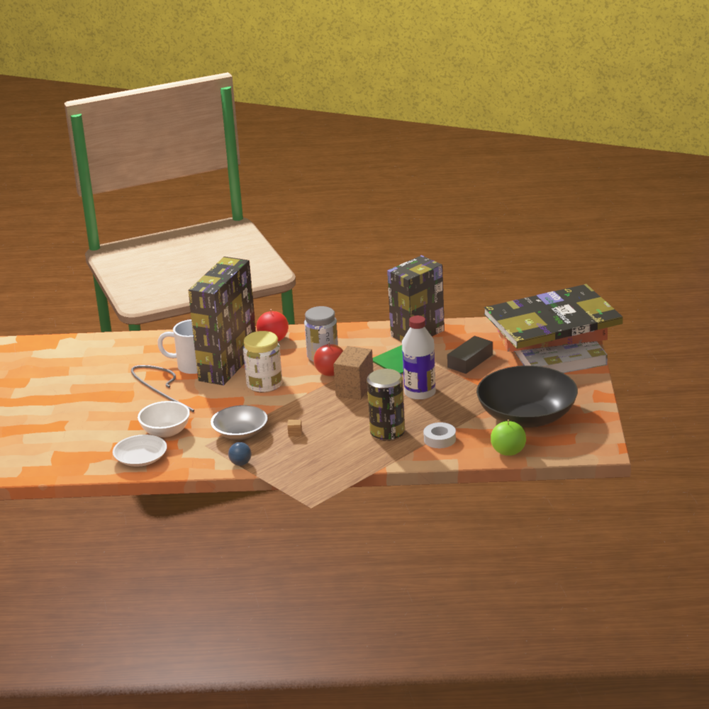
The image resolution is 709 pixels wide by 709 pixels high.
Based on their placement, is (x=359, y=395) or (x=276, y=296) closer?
(x=359, y=395)

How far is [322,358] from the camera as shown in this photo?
11.154 ft

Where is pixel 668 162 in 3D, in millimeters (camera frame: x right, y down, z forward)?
(1052, -644, 5781)

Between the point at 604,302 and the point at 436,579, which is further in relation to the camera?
the point at 436,579

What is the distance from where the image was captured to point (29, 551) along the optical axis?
402.0 cm

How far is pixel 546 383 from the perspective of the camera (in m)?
3.310

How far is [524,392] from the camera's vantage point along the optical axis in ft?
10.880

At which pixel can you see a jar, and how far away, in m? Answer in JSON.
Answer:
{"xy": [320, 329], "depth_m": 3.435}

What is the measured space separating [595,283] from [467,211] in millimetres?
641

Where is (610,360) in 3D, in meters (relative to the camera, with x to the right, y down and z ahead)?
(0.690, 0.016, 4.649)

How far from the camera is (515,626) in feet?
12.095

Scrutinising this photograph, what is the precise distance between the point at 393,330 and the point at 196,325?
0.423 metres

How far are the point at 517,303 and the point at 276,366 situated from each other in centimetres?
51.5

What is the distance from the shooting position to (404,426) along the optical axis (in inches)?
126.82

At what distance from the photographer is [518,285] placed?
506.0cm

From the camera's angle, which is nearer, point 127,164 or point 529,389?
point 529,389

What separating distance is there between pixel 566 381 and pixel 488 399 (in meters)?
0.154

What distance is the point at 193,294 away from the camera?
3.344 m
